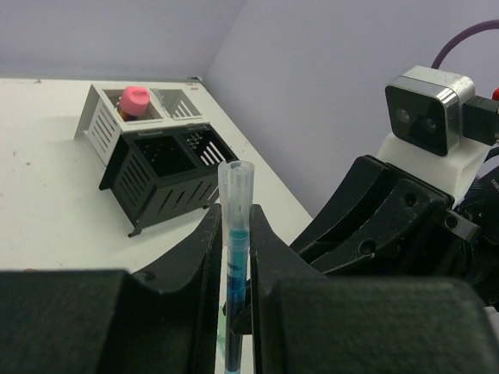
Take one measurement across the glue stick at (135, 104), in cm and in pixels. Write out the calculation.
True size ≈ 4.1 cm
Opposite edges: (121, 99), (145, 109)
Apparent size = √((145 − 121)² + (109 − 99)²) = 26 px
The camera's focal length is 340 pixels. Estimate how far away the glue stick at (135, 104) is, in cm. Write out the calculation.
Depth = focal length × true size ÷ apparent size = 340 × 4.1 ÷ 26 = 53.6 cm
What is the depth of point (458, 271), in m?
0.208
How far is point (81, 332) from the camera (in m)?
0.032
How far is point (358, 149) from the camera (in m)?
0.798
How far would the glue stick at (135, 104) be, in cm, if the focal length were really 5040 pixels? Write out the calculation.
Depth = focal length × true size ÷ apparent size = 5040 × 4.1 ÷ 26 = 794.8 cm
